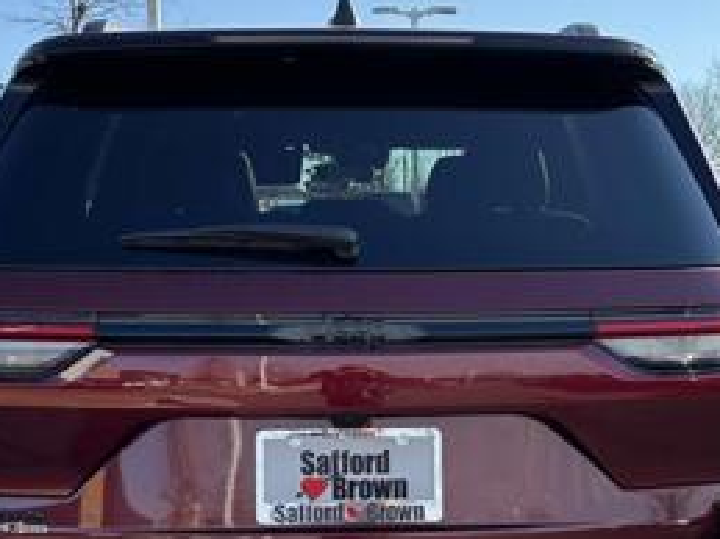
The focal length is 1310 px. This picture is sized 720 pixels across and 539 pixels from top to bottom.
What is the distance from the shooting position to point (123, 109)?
9.51 feet

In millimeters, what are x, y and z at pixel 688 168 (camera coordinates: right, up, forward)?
(707, 216, 2848)

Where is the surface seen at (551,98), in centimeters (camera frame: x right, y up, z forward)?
(43, 38, 296)

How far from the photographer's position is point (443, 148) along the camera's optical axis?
288cm

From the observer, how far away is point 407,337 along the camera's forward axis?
2.47 metres

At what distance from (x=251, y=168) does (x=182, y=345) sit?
508 millimetres

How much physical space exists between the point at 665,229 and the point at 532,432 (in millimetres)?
535

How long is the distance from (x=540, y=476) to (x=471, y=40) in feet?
3.18

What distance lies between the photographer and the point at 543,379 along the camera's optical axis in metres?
2.48

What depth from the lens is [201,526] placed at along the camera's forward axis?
97.1 inches

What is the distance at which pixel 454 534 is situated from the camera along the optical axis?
8.10ft

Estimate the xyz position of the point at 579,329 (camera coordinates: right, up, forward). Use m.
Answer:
(0.42, -0.12, 2.51)

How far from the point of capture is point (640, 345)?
253 cm

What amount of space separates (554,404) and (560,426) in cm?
5

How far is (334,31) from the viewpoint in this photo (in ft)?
9.49

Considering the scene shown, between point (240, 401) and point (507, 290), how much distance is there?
55 centimetres

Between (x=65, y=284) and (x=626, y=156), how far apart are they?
47.9 inches

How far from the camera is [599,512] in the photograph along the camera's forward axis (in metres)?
2.51
